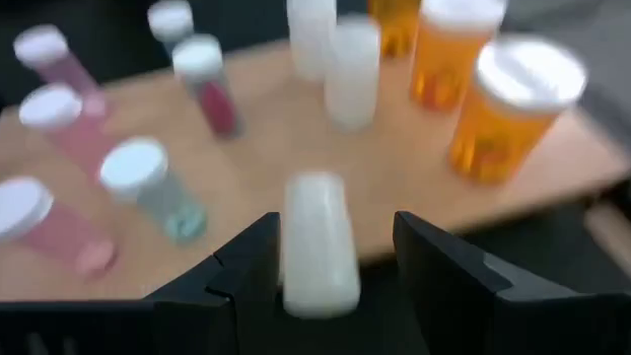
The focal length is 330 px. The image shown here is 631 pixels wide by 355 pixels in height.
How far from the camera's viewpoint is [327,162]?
0.209 m

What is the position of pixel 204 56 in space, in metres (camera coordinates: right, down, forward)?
(-0.062, -0.067, 0.180)

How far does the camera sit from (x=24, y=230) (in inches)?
5.14

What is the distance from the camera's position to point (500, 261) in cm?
7.1

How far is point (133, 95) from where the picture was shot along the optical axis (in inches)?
10.26

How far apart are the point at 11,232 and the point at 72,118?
0.068 meters

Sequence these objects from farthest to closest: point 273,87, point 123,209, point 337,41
1. point 273,87
2. point 123,209
3. point 337,41

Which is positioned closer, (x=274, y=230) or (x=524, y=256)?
(x=274, y=230)

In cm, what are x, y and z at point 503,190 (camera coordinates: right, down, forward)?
(10.7, 0.7, 18.8)

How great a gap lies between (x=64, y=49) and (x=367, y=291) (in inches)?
9.75

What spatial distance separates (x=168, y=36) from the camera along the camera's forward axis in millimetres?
205

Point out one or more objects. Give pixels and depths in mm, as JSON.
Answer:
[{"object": "pale bluish bottle", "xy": [153, 186], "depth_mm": 139}, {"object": "white bottle", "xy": [318, 244], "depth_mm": 142}, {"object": "board stand orange bottles", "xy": [513, 108], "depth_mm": 140}]

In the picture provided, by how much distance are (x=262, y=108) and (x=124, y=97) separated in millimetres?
116

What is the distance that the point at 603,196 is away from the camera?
22.2cm

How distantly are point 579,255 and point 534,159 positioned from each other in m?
0.069

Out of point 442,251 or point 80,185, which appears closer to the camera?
point 442,251

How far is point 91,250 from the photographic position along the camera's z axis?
0.174m

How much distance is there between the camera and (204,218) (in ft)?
0.622
